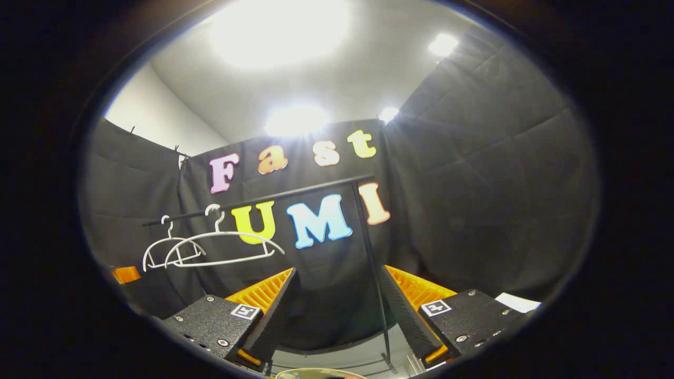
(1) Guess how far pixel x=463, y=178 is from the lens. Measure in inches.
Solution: 24.5
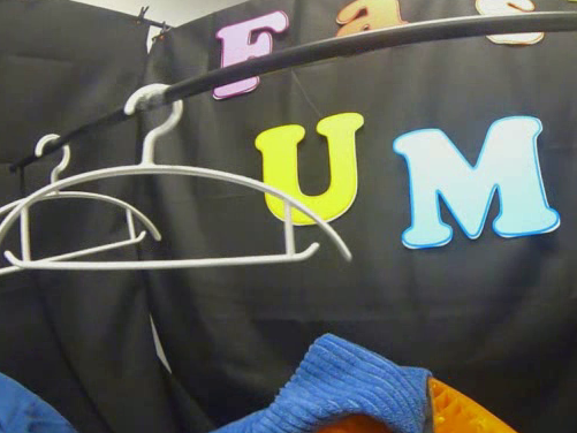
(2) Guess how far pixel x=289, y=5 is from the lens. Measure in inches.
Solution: 43.6
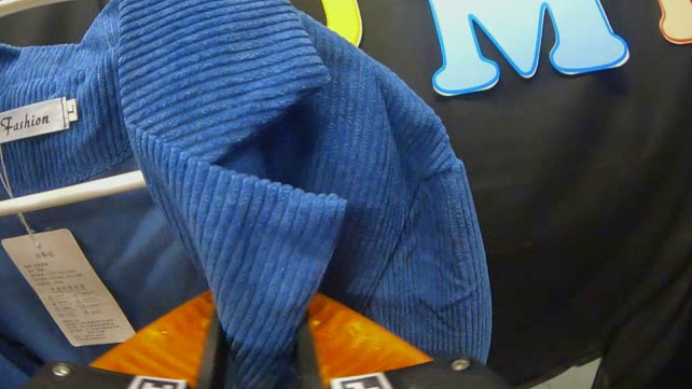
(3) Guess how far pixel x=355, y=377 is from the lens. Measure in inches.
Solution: 3.0
